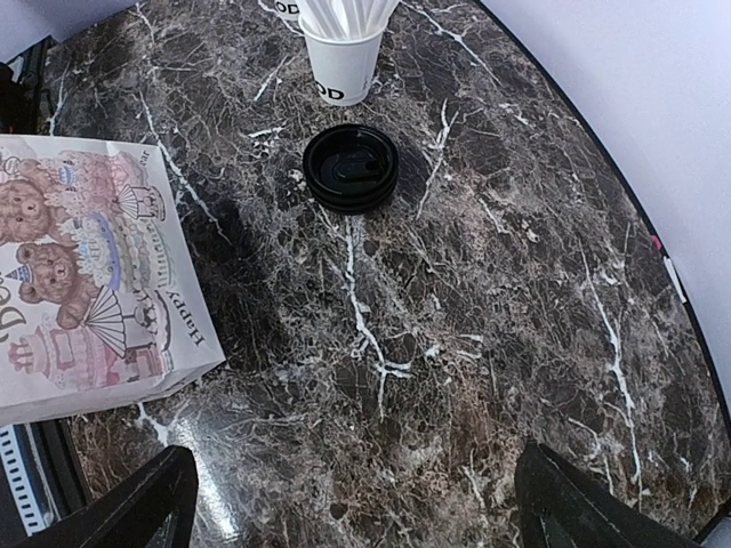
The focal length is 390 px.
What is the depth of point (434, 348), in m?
0.349
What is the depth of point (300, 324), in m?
0.353
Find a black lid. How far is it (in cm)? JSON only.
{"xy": [351, 160], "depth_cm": 37.2}
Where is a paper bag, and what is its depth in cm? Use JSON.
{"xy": [107, 328], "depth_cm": 21.2}
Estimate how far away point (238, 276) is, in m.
0.364
